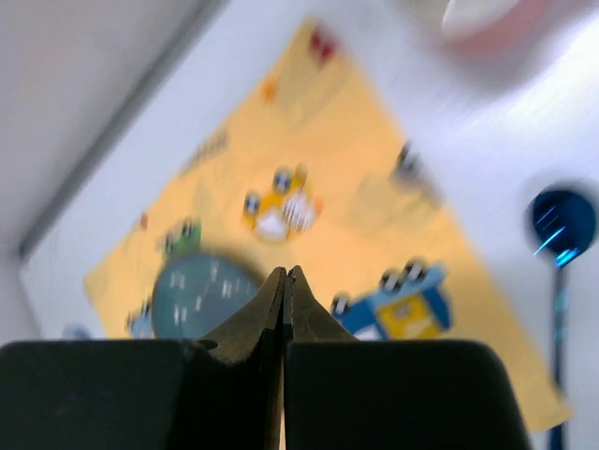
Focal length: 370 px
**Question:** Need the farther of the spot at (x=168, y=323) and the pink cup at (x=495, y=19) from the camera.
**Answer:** the spot at (x=168, y=323)

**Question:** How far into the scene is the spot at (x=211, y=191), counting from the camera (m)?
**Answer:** 0.411 m

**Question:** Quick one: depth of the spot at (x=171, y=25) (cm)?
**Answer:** 40.6 cm

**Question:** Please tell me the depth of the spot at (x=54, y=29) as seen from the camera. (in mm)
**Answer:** 349 mm

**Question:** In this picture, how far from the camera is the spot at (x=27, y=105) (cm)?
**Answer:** 41.8 cm

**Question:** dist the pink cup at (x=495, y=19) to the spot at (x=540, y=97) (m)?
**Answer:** 0.061 m

